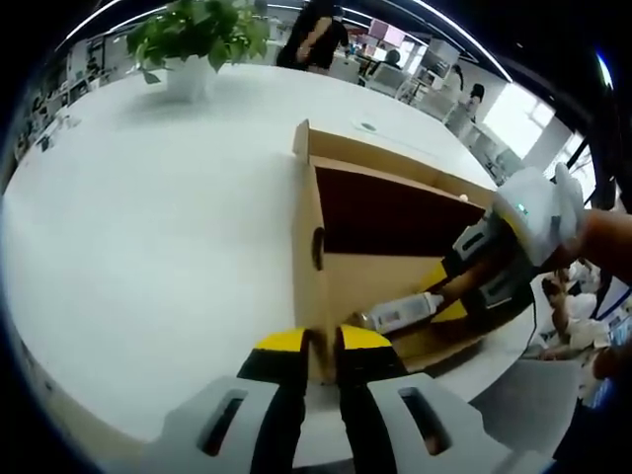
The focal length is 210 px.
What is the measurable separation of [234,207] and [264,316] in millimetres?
127

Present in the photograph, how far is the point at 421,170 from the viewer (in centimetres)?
35.3

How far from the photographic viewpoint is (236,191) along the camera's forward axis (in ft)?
0.782

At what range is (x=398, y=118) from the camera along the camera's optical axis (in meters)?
0.640

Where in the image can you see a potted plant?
(197,39)

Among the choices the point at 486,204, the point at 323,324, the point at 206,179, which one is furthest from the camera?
the point at 486,204

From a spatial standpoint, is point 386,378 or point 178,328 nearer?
point 386,378

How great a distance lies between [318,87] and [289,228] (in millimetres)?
652

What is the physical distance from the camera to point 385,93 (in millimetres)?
2093

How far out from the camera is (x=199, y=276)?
167mm

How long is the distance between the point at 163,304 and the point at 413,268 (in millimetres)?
280

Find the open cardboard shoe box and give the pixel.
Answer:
(326,267)

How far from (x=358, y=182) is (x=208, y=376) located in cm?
21.4

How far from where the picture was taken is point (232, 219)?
21.3 cm

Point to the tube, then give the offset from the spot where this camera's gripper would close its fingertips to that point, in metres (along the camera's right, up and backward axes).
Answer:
(400,314), offset (0.072, -0.021, -0.045)

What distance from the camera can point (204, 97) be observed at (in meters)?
0.374

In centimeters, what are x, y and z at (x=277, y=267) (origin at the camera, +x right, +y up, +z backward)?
(-4.5, -3.1, -19.9)

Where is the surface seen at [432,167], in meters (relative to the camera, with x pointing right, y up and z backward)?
(0.212, 0.133, -0.354)

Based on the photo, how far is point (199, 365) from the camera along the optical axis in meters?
0.124

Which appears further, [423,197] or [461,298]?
[423,197]

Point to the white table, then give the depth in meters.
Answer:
(148, 227), 0.173 meters
